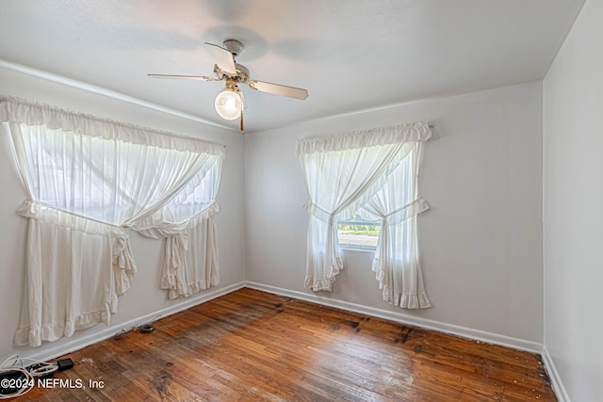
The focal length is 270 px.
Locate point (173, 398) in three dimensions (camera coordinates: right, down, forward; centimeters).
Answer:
(-90, 140, 194)

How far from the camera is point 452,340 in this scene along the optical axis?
2.71 meters

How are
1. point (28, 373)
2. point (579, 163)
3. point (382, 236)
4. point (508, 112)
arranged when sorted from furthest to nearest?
point (382, 236) > point (508, 112) > point (28, 373) > point (579, 163)

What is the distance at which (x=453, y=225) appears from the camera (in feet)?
9.23

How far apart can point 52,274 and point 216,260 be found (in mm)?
1771

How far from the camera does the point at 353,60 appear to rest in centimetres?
207

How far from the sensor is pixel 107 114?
2752mm

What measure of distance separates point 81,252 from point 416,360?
10.4 feet

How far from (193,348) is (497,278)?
296 cm

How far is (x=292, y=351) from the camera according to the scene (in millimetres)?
2543

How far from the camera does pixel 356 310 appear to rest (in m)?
3.41

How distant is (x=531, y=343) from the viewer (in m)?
2.48

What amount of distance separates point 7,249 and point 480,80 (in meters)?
4.18

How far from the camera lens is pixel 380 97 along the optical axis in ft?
9.32

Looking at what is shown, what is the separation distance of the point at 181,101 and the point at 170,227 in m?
1.45

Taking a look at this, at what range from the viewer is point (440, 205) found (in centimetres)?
288

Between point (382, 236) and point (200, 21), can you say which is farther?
point (382, 236)

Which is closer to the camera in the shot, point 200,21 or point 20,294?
point 200,21

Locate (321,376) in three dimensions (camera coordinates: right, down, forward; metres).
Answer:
(0.16, 1.40, 2.19)

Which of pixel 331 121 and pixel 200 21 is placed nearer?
pixel 200 21

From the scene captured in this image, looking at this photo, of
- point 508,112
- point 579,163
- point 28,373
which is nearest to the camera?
point 579,163

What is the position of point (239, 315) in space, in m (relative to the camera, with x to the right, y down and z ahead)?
(-0.75, 1.39, 3.33)

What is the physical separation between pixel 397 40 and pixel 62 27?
208cm
